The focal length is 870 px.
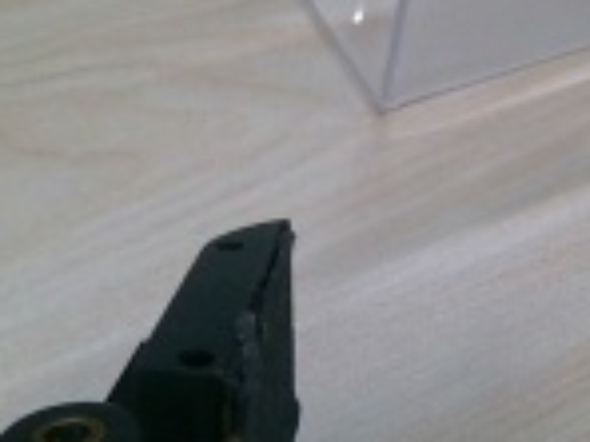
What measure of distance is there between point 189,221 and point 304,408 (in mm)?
43

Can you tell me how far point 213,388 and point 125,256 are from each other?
0.088m

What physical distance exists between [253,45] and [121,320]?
72 mm

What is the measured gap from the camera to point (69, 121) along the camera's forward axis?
0.178 m

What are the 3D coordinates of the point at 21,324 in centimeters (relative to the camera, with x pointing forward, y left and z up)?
(15.0, 4.5, -1.8)

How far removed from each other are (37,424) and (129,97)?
4.58 inches

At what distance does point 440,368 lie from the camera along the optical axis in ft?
0.486

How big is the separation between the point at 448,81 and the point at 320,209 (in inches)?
1.60

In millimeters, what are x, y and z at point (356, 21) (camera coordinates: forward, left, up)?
(196, -14, 45)

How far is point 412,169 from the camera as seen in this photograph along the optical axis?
0.174 m

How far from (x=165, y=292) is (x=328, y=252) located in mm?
30

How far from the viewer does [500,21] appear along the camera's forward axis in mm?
172

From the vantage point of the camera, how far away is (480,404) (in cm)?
14.4

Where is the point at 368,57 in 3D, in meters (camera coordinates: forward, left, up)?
(0.190, -0.017, 0.036)

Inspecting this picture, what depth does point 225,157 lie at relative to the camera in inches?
6.85

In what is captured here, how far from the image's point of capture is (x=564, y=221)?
0.168m

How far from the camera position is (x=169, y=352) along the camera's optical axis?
0.257 ft

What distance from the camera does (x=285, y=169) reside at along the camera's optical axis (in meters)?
0.173
